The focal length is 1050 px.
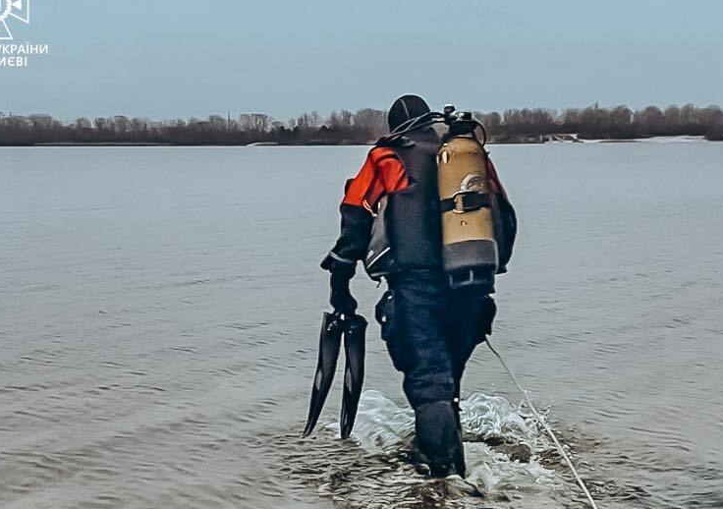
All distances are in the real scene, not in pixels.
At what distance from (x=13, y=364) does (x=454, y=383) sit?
5.04 meters

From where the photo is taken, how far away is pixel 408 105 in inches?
248

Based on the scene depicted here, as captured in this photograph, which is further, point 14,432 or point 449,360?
point 14,432

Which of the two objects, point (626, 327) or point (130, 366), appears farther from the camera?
point (626, 327)

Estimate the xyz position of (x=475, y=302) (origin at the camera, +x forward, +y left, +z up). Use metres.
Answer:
(6.16, -0.67, -0.28)

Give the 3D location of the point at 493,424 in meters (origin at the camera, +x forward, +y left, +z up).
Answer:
(7.53, -0.95, -1.22)

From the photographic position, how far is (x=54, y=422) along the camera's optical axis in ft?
25.4

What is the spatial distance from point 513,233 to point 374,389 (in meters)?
2.88

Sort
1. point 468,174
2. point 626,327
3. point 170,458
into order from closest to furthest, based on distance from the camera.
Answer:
point 468,174
point 170,458
point 626,327

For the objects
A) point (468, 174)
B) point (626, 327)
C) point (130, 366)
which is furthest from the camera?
point (626, 327)

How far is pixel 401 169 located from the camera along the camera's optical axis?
5.90 metres

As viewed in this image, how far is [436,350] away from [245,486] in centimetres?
148

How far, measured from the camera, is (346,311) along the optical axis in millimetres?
6358

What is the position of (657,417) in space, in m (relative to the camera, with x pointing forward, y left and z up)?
(7.98, -2.25, -1.24)

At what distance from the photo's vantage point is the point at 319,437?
24.0 feet

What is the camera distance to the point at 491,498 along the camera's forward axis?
608 centimetres

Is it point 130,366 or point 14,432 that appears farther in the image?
point 130,366

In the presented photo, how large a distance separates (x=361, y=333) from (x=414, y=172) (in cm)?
112

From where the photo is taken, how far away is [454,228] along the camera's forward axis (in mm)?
5883

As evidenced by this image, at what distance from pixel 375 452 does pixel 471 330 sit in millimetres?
1216

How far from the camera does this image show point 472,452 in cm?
683

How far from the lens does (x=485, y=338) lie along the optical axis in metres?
6.42

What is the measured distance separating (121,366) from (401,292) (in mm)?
4416
